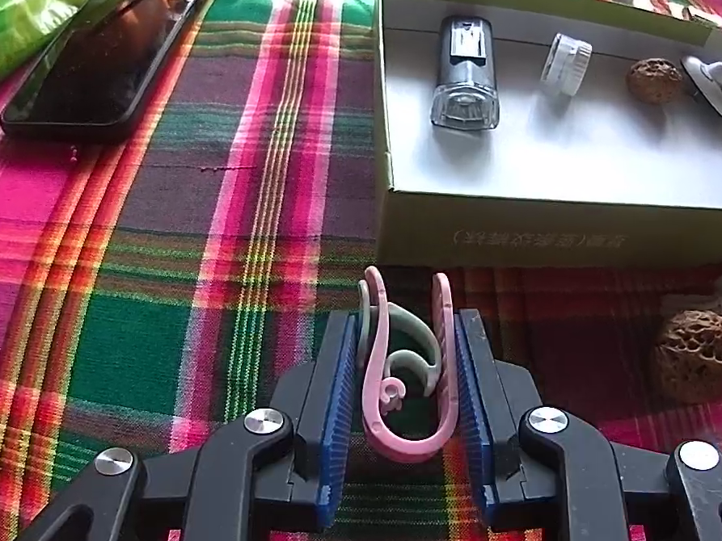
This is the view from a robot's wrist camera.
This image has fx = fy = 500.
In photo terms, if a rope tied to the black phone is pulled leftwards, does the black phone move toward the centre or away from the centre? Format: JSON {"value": "away from the centre"}
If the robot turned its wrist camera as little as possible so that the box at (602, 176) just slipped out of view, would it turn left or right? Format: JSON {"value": "left"}
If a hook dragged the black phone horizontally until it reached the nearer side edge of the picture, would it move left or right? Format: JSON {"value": "left"}
